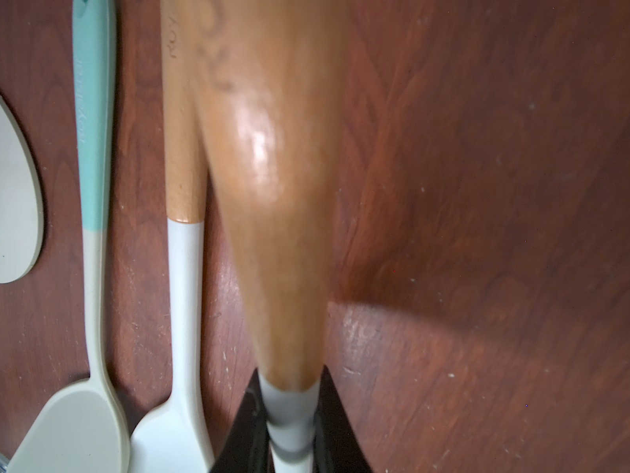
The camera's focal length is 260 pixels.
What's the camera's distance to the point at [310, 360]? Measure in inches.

3.5 inches

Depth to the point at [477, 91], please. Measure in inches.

3.4 inches

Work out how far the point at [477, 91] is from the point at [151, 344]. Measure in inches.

7.7 inches

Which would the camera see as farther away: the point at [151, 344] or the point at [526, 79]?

the point at [151, 344]

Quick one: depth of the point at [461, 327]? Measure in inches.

4.2 inches

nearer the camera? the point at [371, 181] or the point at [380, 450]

the point at [371, 181]

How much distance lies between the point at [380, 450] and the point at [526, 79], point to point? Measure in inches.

6.0 inches

